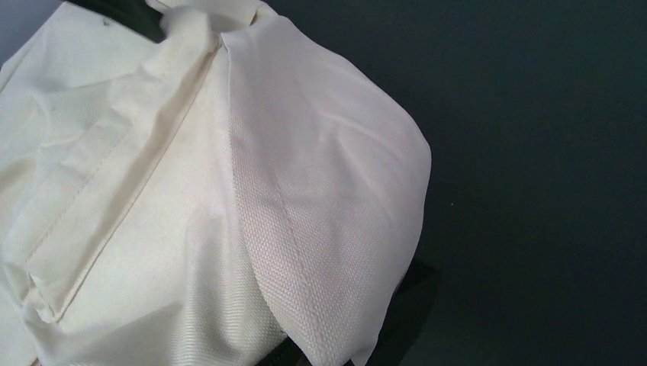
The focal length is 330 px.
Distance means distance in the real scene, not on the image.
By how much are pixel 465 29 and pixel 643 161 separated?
0.644 ft

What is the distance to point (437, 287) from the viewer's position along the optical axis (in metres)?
0.242

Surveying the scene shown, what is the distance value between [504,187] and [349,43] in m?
0.216

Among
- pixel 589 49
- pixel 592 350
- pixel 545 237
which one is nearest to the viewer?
pixel 592 350

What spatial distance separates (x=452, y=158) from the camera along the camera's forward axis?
0.284 m

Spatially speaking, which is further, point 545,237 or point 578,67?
point 578,67

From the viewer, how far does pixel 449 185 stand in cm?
27.4

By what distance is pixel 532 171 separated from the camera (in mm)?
268

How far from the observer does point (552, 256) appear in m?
0.239

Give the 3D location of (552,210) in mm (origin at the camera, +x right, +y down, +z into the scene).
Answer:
(180, 21, 253)

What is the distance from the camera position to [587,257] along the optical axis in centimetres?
23.5

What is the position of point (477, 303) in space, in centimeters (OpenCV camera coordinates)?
(11.3, 8.5, 23.5)

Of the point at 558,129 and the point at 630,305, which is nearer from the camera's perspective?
the point at 630,305

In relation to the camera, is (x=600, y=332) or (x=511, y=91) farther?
(x=511, y=91)

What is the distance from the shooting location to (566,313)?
223mm

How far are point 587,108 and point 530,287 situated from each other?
169 millimetres

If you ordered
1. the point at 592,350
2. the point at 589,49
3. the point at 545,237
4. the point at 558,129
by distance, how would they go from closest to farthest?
the point at 592,350
the point at 545,237
the point at 558,129
the point at 589,49

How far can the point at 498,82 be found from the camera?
309mm

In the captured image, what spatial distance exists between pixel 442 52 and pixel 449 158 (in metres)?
0.123

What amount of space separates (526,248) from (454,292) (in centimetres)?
6.4

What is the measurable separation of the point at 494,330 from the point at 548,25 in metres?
0.301

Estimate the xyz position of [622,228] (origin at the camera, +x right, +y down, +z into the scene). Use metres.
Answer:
(0.222, 0.032, 0.239)

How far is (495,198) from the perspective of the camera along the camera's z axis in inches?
10.38
